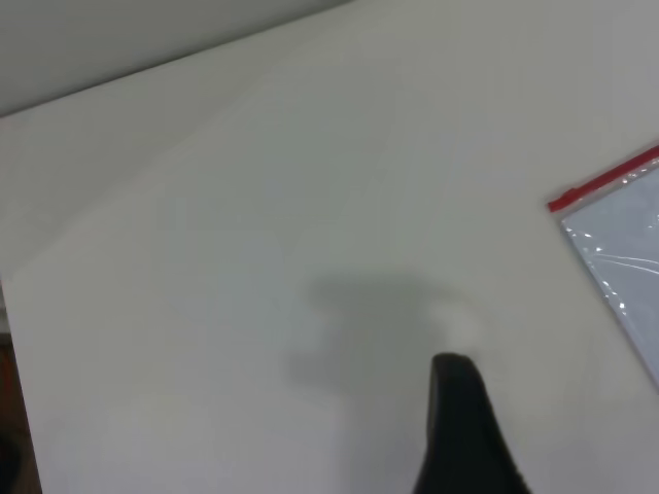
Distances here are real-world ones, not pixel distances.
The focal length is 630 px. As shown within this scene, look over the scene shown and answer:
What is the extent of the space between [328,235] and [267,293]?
81mm

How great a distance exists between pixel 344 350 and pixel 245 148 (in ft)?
0.716

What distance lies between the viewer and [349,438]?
577 millimetres

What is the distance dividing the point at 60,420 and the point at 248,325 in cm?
20.4

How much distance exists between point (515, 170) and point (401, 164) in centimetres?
10.5

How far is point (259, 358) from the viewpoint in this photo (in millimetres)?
595

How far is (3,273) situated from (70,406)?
0.492 feet

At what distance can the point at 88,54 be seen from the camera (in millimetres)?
596

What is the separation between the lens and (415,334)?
1.903 ft

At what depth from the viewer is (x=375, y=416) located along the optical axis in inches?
22.71

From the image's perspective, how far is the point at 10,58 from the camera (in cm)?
56.9

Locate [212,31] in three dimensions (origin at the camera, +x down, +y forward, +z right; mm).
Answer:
(-217, 615, -120)

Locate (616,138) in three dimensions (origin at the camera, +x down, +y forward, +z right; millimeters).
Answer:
(-105, 575, 252)

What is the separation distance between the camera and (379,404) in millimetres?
577

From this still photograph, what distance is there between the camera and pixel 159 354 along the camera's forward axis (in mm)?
607

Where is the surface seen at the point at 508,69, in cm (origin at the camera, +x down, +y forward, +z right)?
(-17.3, 59.4, 16.0)

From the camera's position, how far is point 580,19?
0.591m

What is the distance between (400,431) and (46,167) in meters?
0.434
